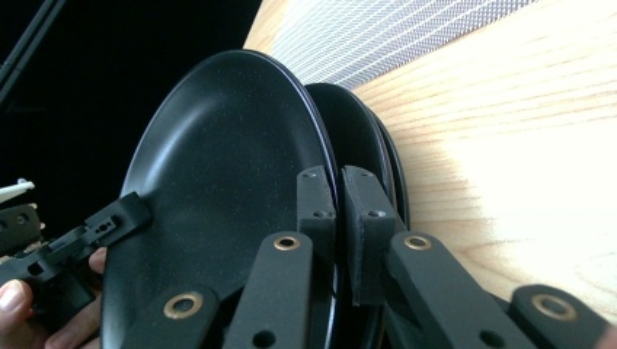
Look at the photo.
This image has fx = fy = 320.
The stacked plates at <374, 154> sit 109 millimetres from the camera.
When the point at <379, 231> and the point at <86, 69> are compared by distance to the camera, the closer is the point at <379, 231>.
The depth gap between the point at <278, 79> and the farther point at <63, 175> is 841 millimetres.
From the viewpoint of this photo, the point at <373, 287> is 77 millimetres away.
Seen from the camera, the point at <368, 76> lies at a depth of 206 millimetres.
Along the camera's viewing axis, the point at <159, 18> is 1073 millimetres out.
The distance from the point at <368, 76> to the stacked plates at <374, 154> is 114 millimetres.
